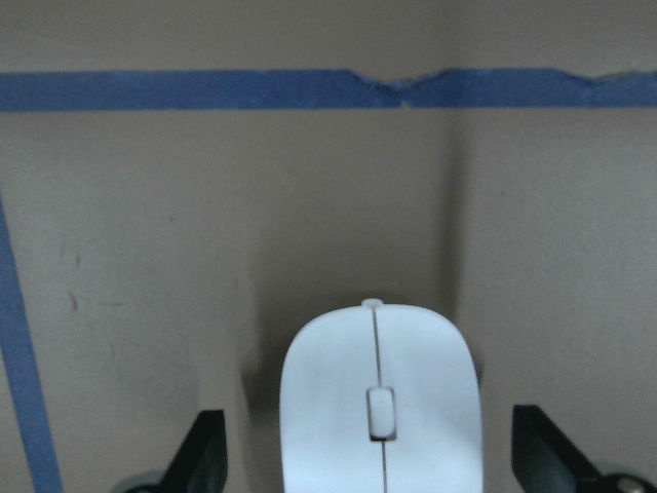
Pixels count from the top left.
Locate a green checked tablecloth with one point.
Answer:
green checked tablecloth not found
Where in the image can you see a white mouse?
Answer:
(380, 402)
How far from the camera would you say point (7, 353) is?
Answer:
approximately 14.8 centimeters
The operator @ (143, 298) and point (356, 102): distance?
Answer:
not in view
